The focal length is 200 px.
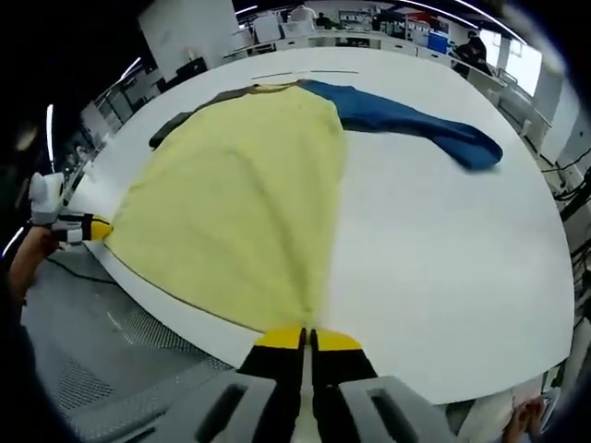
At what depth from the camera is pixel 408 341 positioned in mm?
104

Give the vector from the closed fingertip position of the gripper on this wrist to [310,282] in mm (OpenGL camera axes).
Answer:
(-7, 24, -4)

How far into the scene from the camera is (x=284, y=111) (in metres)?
0.24

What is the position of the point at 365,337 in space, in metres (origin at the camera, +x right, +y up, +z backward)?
(0.040, -0.066, -0.112)

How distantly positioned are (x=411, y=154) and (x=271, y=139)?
6.50 inches

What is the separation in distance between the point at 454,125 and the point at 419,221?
20.0 centimetres

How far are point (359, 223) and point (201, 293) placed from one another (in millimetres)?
142

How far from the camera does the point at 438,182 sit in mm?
159

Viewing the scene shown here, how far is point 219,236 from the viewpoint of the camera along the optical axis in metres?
0.16

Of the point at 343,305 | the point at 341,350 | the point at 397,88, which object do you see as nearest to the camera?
the point at 341,350

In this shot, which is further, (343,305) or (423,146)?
(423,146)

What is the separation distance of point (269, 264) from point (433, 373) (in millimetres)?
150

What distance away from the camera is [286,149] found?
7.84 inches

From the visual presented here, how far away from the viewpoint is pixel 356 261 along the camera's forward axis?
136 millimetres

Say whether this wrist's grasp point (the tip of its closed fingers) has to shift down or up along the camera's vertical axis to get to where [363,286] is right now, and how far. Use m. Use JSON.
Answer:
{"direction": "up", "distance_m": 0.021}

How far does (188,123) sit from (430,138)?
0.42 m

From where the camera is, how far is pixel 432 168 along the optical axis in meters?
0.17

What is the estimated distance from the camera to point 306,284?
0.13m

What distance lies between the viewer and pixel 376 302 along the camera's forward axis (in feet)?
0.40

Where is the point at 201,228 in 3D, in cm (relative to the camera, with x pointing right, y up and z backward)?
(-9.9, 0.8, -16.9)

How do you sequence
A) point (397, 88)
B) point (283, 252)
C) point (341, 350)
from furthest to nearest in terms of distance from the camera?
point (397, 88)
point (283, 252)
point (341, 350)

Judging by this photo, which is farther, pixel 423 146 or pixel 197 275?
pixel 423 146

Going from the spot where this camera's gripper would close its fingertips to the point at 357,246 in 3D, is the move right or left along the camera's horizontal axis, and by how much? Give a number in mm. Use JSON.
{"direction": "right", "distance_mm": 28}

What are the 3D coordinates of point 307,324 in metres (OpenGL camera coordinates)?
(0.002, -0.057, -0.120)

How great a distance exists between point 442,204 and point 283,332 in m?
0.17

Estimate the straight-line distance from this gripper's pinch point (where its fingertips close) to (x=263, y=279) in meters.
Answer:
0.05

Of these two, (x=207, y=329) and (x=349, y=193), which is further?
(x=349, y=193)
